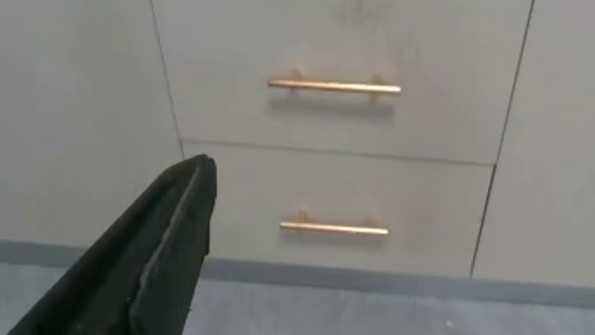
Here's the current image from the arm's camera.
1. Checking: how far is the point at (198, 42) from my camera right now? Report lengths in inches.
26.9 inches
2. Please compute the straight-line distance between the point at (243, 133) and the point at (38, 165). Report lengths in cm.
31.4 centimeters
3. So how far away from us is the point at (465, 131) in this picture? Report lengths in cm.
70.4 centimeters
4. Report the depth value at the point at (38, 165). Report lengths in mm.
864 millimeters
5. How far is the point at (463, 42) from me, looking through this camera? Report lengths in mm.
627 millimeters
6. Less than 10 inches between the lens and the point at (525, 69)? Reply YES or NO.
NO
